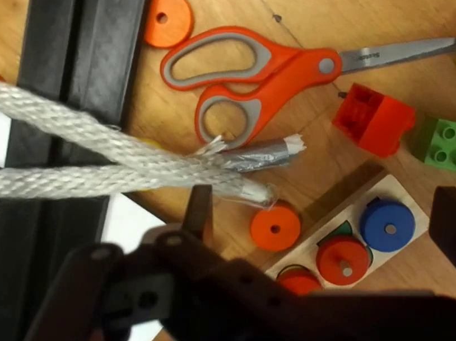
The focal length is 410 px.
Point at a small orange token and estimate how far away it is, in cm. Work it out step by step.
Position in the image: (275, 240)
Edges: (252, 240), (299, 216)
Span in the image = sqrt((299 - 252)**2 + (240 - 216)**2) = 53 px
Actual span ~ 3.8 cm
Distance from the camera = focal length * actual span / span in the image = 410 * 3.8 / 53 = 29.4 cm
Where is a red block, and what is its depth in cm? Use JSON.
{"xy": [373, 121], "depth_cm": 22.2}
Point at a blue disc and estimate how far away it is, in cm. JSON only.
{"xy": [386, 216], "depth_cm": 27.8}
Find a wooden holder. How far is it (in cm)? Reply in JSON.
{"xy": [393, 186], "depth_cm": 28.4}
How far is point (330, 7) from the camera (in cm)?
26.5
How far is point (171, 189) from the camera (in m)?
0.295
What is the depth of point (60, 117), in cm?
23.0
